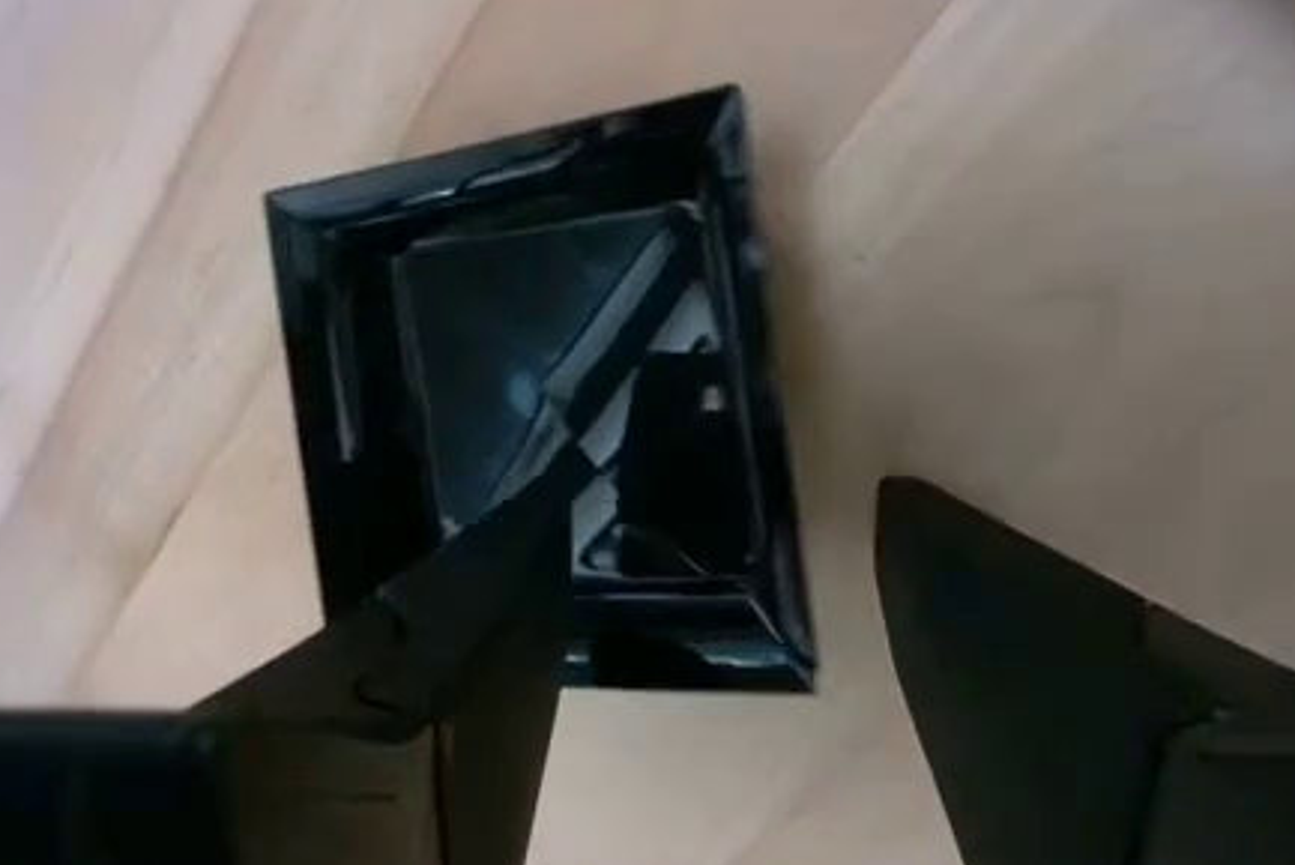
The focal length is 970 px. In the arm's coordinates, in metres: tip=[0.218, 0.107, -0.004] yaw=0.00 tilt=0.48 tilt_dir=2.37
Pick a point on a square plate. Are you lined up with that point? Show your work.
Square plate: at (554, 417)
Where the gripper would land: (695, 522)
Error right in the image ≈ -0.017 m
Error up in the image ≈ 0.012 m
Image right, in the arm's axes = (cos(yaw), sin(yaw)) = (cos(0.00), sin(0.00)) = (1.000, 0.000)
Image up, in the arm's axes = (-sin(yaw), cos(yaw)) = (0.000, 1.000)
Move = error right × image right + error up × image up = -0.017 × (1.000, 0.000) + 0.012 × (0.000, 1.000) = (-0.017, 0.012) m
Target = tip + move = (0.218, 0.107) + (-0.017, 0.012) = (0.201, 0.119) m
Length of the move = √((-0.017)² + 0.012²) = 0.021 m
Lined up (within 0.02 m)? 0.021 ≥ 0.02, so no
